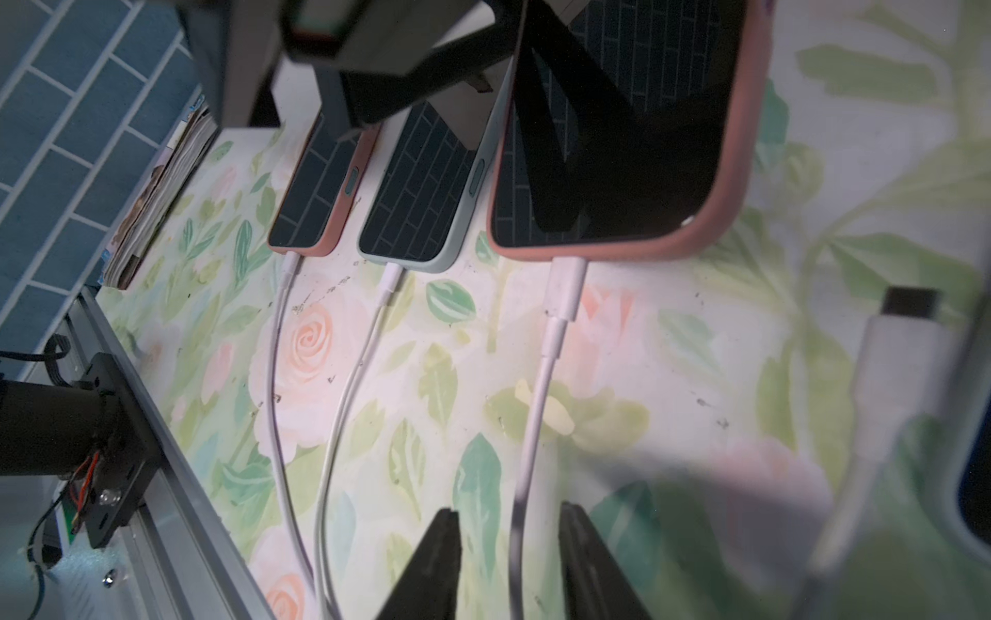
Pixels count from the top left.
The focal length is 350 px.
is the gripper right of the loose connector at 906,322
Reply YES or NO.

NO

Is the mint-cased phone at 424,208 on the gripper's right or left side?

Left

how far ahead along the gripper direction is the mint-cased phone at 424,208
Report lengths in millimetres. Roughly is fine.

Around 139 millimeters

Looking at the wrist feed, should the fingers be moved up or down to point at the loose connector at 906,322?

Up

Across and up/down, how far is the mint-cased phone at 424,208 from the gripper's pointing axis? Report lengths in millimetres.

Left 44 millimeters and up 53 millimeters

